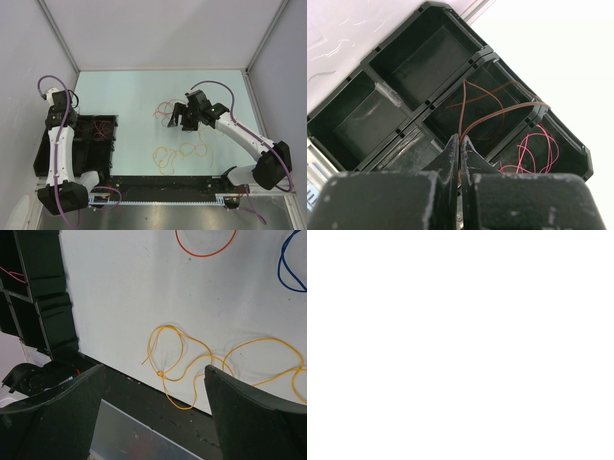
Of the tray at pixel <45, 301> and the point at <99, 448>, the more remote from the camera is the point at <99, 448>.
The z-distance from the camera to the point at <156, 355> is 35.2 cm.
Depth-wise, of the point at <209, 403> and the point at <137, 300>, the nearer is the point at <209, 403>.
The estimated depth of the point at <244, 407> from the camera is 8.2 cm.
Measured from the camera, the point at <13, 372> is 43.6 cm away.
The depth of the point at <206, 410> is 33.8 cm.
